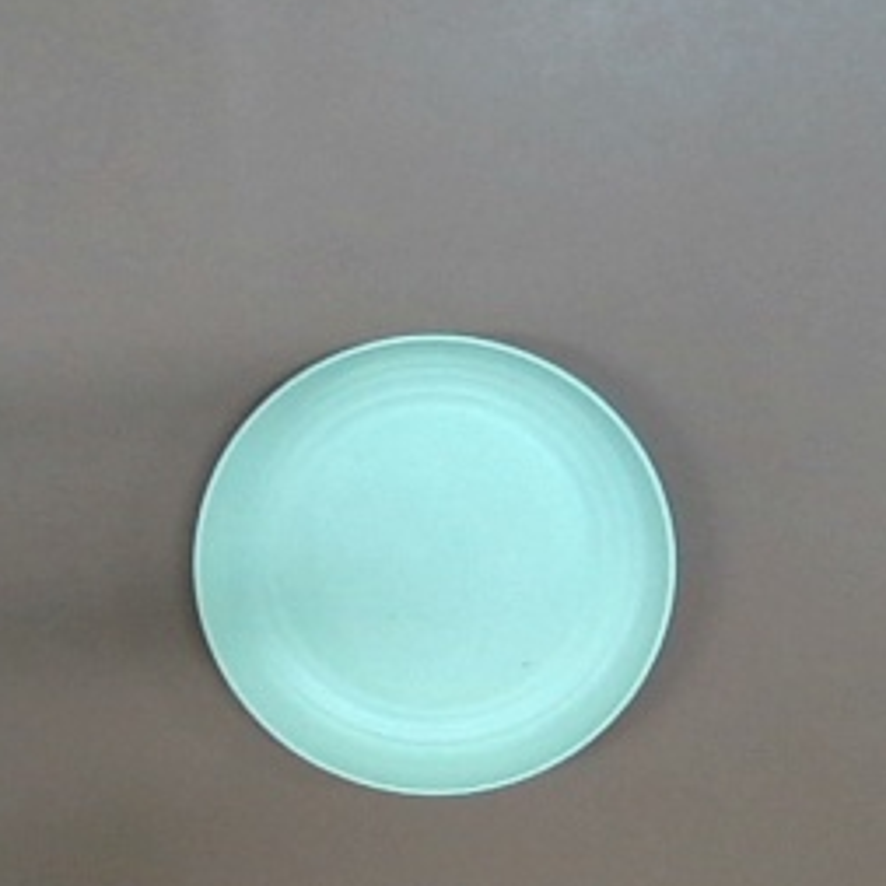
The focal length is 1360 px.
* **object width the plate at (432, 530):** 226 mm
